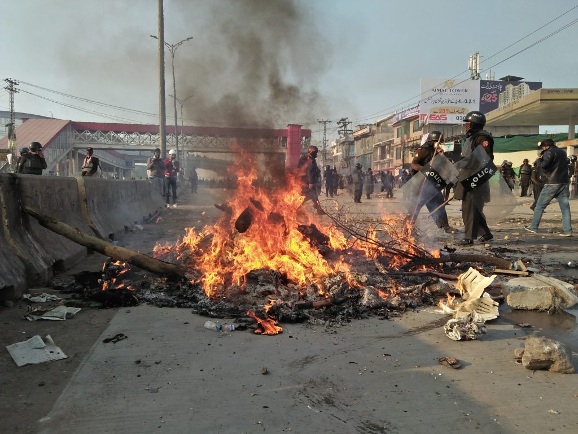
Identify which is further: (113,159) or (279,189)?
(113,159)

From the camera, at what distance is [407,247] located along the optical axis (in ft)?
20.5

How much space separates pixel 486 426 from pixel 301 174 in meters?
6.49

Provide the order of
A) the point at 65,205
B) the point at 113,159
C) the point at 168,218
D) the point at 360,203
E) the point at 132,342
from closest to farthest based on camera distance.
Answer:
1. the point at 132,342
2. the point at 65,205
3. the point at 168,218
4. the point at 360,203
5. the point at 113,159

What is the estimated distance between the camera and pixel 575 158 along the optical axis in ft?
72.2

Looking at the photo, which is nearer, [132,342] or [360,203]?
[132,342]

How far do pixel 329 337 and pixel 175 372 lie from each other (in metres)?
1.31

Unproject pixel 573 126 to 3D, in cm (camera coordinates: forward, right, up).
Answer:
(2453, 1812, 577)

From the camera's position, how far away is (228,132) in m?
9.45

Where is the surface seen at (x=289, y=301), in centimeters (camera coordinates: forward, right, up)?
(406, 0, -89)

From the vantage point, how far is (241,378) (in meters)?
2.56

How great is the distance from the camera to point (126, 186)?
1005 cm

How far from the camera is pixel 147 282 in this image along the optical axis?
478 centimetres

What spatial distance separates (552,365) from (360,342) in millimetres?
1338

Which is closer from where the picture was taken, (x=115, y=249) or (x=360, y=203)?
(x=115, y=249)

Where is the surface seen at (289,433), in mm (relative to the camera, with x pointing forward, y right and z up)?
(2002, 4, -1124)

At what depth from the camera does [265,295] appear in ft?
13.9

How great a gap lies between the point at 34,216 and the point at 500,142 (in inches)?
1247

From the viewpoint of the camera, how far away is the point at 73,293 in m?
4.37

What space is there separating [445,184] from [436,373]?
16.3ft

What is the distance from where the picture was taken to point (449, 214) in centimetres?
1471

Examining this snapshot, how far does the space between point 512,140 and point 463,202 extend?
83.9 ft

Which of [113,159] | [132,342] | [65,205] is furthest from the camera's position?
[113,159]
